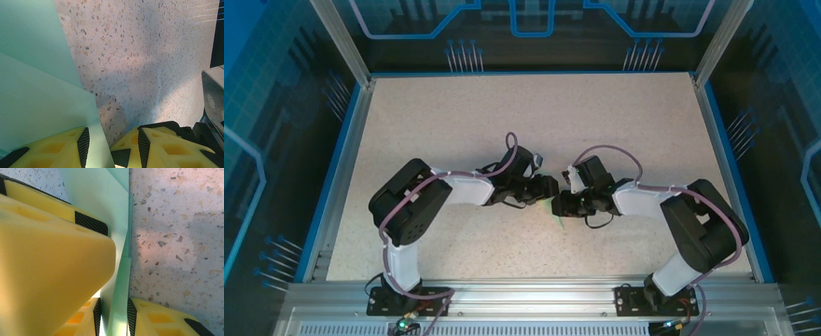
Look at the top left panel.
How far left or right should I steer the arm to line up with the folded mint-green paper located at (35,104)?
Left: 4 centimetres.
